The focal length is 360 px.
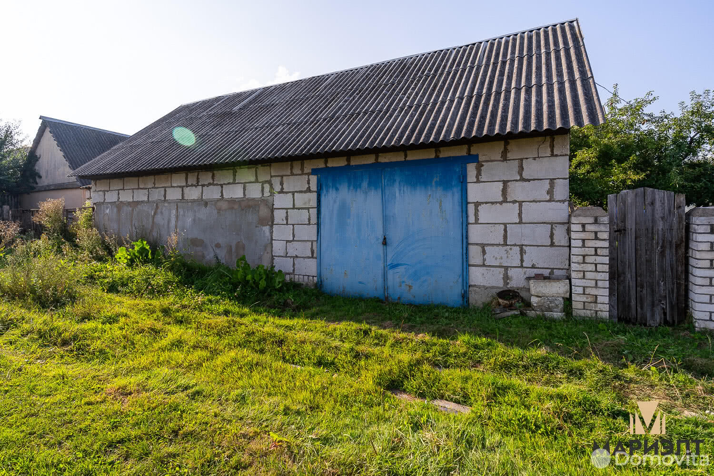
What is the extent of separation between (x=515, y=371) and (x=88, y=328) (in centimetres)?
492

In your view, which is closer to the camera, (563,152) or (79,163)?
(563,152)

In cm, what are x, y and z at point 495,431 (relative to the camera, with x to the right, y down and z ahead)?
(94, 132, 244)

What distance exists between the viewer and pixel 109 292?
6305 millimetres

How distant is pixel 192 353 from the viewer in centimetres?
377

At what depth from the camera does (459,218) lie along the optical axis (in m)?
5.52

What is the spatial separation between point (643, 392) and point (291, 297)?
461 centimetres

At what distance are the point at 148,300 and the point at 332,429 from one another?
15.0 feet

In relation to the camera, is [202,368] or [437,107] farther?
[437,107]

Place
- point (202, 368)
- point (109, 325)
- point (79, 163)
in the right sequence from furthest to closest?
point (79, 163)
point (109, 325)
point (202, 368)

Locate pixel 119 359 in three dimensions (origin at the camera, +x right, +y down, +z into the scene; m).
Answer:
(-2.42, 1.24, 3.66)

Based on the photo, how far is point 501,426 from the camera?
8.14 feet

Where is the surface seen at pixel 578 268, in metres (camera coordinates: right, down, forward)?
(2.91, 0.40, 4.72)

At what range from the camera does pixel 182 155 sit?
27.1ft

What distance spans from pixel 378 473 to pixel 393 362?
145 centimetres

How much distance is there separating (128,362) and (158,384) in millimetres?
718

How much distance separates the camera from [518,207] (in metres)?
5.20

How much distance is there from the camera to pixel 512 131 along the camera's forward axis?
4.88 m

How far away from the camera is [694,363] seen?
3.33 metres

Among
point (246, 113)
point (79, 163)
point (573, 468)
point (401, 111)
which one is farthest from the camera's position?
point (79, 163)

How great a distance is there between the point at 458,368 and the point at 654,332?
8.66 feet

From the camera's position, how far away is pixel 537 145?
509cm

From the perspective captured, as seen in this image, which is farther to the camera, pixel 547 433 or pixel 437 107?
pixel 437 107
